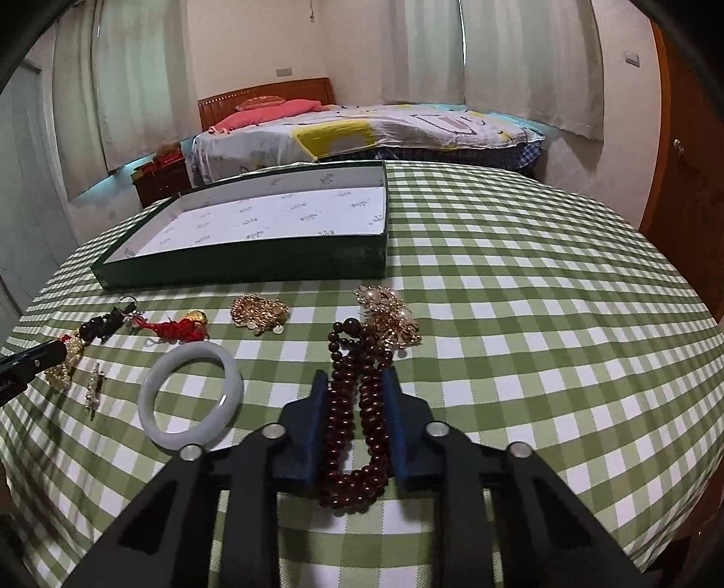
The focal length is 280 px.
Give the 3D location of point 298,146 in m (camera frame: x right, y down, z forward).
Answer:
(-0.123, -0.368, 0.539)

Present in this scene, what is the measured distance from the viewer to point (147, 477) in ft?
0.308

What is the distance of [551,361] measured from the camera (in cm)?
12.9

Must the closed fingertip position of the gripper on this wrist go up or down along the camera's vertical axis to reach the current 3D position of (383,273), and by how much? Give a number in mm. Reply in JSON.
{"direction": "up", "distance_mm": 62}

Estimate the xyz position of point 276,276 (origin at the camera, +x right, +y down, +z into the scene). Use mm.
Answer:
(-57, -25, 201)

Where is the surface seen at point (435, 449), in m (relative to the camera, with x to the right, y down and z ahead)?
(0.023, 0.040, 0.070)

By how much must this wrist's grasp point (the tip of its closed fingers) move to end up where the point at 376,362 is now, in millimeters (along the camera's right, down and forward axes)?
(10, -11, 7)

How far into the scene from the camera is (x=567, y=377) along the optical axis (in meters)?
0.119

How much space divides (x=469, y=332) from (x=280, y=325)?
114 mm

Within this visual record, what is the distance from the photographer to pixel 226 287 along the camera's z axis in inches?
8.07

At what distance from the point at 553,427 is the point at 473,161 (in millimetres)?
1068

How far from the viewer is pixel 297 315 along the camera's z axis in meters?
0.175

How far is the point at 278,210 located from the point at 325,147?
37.2cm

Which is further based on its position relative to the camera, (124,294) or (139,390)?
(124,294)

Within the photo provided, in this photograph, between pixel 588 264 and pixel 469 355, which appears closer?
pixel 469 355

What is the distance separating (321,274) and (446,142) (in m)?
0.846

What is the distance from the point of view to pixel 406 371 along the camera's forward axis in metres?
0.137

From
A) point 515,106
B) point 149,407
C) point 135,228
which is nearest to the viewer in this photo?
point 149,407

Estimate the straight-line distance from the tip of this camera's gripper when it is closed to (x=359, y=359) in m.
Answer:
0.014

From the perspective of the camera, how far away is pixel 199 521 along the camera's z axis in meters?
0.045

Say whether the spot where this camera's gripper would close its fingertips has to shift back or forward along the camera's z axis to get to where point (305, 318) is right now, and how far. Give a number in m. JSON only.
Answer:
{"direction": "forward", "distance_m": 0.043}

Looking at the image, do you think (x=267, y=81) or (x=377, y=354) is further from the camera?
(x=267, y=81)

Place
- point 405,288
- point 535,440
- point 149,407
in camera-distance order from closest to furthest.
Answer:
point 535,440
point 149,407
point 405,288

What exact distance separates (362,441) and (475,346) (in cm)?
8.1

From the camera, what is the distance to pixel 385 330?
14.8 cm

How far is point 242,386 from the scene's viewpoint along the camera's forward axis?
5.40 inches

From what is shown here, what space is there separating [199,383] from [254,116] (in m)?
2.254
